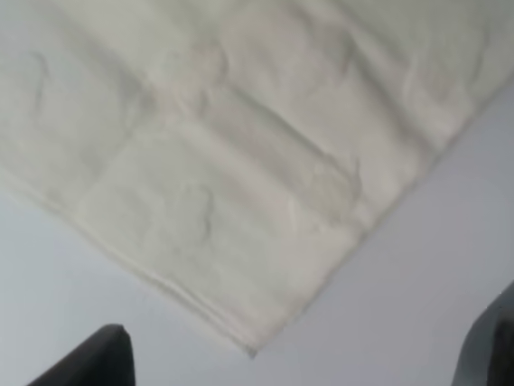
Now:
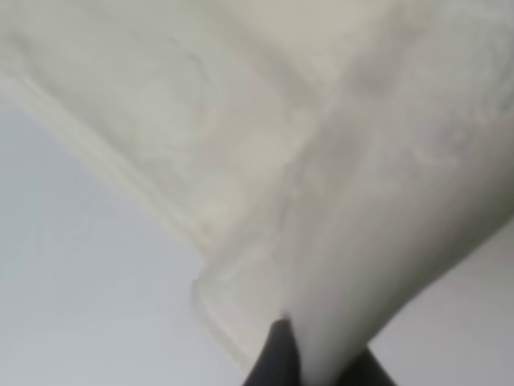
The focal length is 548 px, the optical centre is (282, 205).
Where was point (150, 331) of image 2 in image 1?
[8, 274]
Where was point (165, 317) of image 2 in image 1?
[24, 263]
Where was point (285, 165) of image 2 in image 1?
[139, 148]
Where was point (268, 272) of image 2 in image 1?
[118, 230]
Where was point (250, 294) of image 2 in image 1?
[102, 246]
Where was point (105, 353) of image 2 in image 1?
out of view
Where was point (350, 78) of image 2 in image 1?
[196, 87]
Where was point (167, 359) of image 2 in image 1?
[24, 296]
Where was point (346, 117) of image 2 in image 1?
[190, 116]
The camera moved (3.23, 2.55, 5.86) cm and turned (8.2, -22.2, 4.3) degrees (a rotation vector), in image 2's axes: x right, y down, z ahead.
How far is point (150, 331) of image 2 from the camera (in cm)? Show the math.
Same point in image 1: (8, 274)
Lens distortion: small
With the camera's turn undone = (8, 274) rotated by (-8.2, 22.2, -4.3) degrees = (244, 356)
Shift in x = 244 - 150 = 94 px
Pixels from centre = 244 - 282 = -38 px
Depth = (focal length · move right - pixels from centre · move ahead) / shift = (548 · 3.23 - (-38) · 5.86) / 94 = (1770.04 - (-222.68)) / 94 = 1992.72 / 94 = 21.2 cm
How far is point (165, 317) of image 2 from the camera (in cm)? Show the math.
Same point in image 1: (24, 263)
Lens distortion: small
With the camera's turn undone = (24, 263) rotated by (-8.2, 22.2, -4.3) degrees = (257, 346)
Shift in x = 257 - 165 = 92 px
Pixels from centre = 257 - 282 = -25 px
Depth = (focal length · move right - pixels from centre · move ahead) / shift = (548 · 3.23 - (-25) · 5.86) / 92 = (1770.04 - (-146.5)) / 92 = 1916.54 / 92 = 20.8 cm
